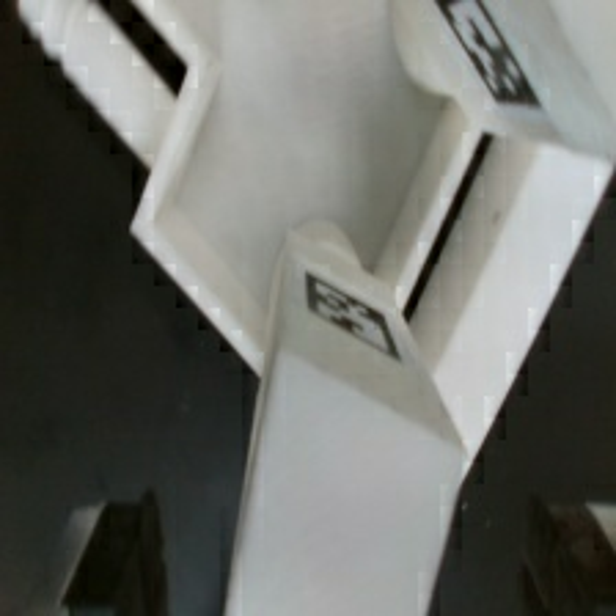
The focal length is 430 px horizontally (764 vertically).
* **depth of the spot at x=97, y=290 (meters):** 0.15
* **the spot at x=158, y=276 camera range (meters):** 0.15
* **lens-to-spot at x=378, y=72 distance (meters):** 0.14
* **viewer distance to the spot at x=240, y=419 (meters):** 0.16
